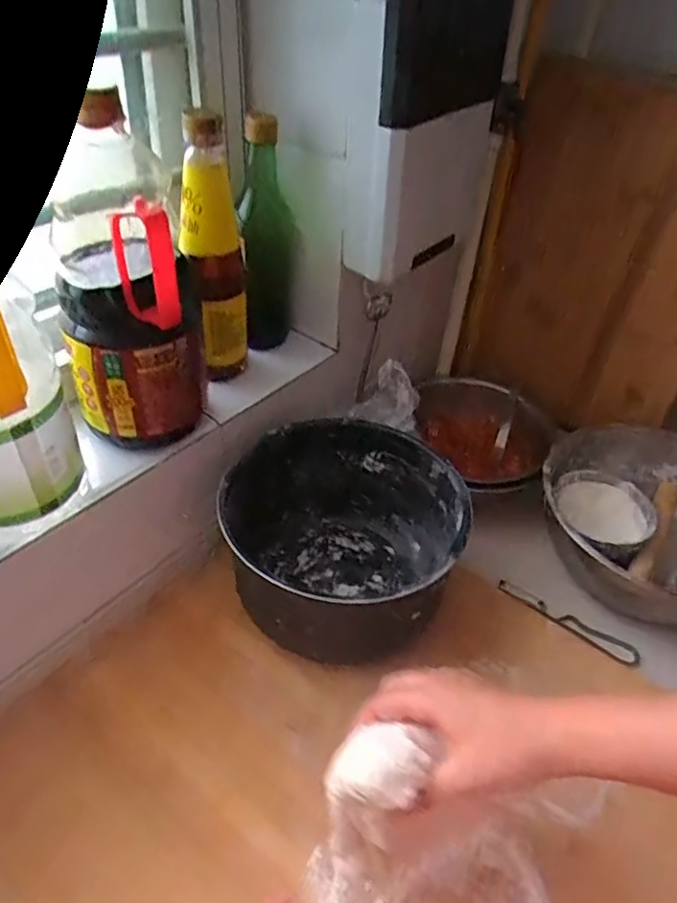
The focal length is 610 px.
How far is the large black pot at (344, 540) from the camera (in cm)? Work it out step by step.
Opposite edges: (217, 520), (472, 520)
Actual span ≈ 27.0 cm
Apparent span = 472 - 217 = 255 px
Distance = focal length × actual span / apparent span = 610 × 27.0 / 255 = 64.6 cm
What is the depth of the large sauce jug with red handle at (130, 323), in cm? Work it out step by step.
Opposite edges: (106, 214), (159, 447)
Actual span ≈ 22.0 cm
Apparent span = √((159 - 106)² + (447 - 214)²) = 239 px
Distance = focal length × actual span / apparent span = 610 × 22.0 / 239 = 56.2 cm
